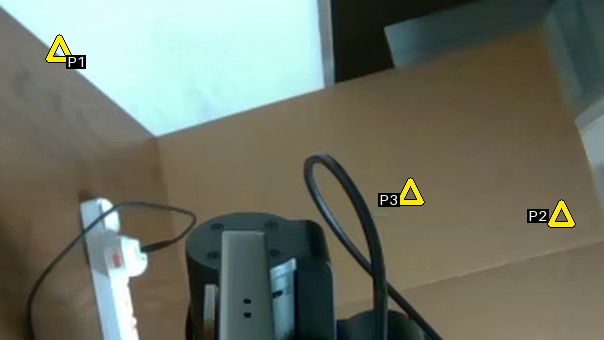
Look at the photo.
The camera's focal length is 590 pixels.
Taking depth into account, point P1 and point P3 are 63 cm apart.
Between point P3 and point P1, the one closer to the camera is point P1.
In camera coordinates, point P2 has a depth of 104 cm.
